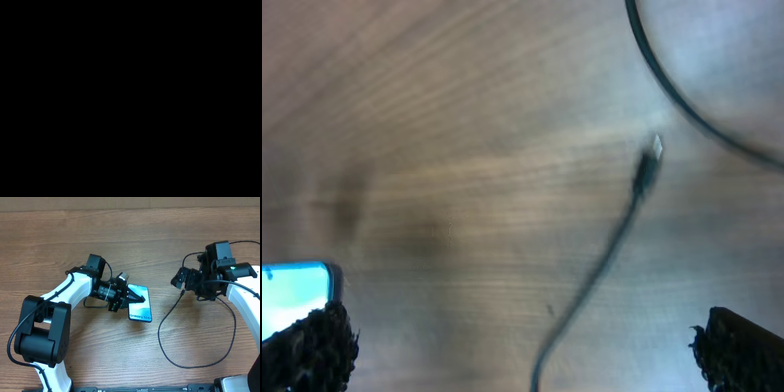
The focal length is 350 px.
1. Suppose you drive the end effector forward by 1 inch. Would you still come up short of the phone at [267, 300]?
Yes
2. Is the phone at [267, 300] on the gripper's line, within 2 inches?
No
